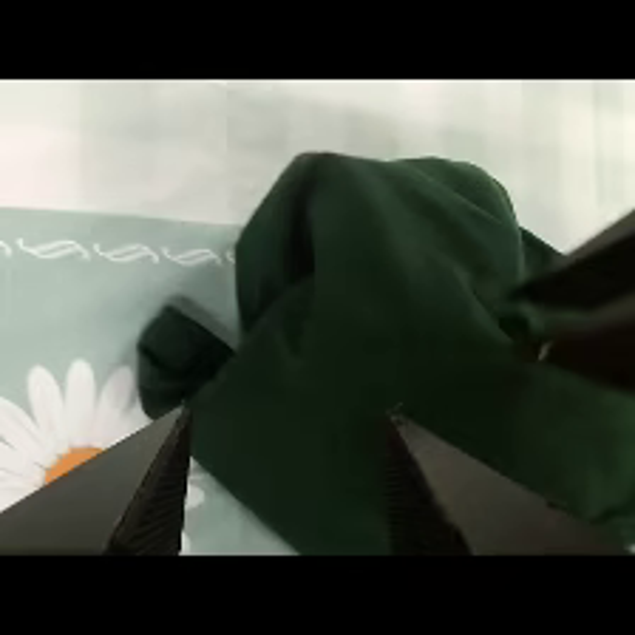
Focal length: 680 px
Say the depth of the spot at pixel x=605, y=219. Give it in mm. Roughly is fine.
The spot at pixel x=605, y=219 sits about 520 millimetres away.
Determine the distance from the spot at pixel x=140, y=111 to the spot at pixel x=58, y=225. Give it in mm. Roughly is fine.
Around 73 millimetres, point to point.
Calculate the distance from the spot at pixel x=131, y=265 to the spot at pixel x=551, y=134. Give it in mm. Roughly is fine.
I get 330 millimetres.
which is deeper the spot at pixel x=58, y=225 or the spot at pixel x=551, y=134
I think the spot at pixel x=551, y=134.
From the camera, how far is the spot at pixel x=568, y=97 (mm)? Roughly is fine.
The camera is 506 millimetres from the spot at pixel x=568, y=97.
